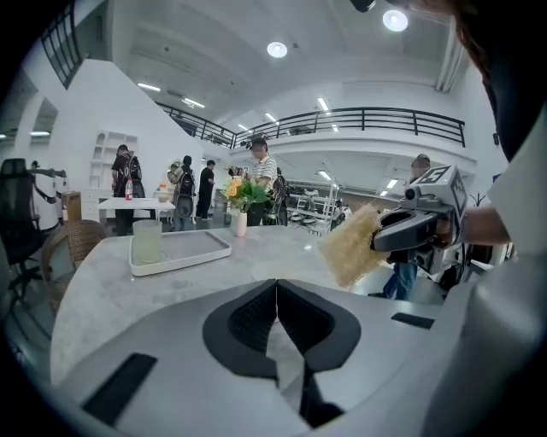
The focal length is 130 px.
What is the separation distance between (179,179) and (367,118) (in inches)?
172.05

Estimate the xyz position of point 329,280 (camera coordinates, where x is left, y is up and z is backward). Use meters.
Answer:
(-0.175, -0.201, -0.374)

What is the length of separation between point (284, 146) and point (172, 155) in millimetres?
3010

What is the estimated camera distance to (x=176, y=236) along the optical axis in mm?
447

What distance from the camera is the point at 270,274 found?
0.370m

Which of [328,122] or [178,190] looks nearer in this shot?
[178,190]

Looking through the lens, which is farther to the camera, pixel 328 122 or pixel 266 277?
pixel 328 122

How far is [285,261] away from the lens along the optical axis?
1.535 ft

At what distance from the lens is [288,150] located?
3.474 m

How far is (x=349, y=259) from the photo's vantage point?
143mm

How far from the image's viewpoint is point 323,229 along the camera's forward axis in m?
3.230

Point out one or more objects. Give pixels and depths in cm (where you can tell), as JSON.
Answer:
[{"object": "scrubber", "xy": [350, 247], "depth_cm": 14.2}, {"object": "pale glass", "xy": [146, 241]}]

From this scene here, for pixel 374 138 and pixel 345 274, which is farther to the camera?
pixel 374 138

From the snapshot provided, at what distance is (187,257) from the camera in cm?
34.4

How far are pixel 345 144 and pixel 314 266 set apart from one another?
3.216 m

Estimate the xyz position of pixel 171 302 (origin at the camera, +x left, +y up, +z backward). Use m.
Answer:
(0.204, -0.168, -0.186)

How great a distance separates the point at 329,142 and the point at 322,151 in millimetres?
292

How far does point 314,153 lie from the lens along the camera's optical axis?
3.218 meters
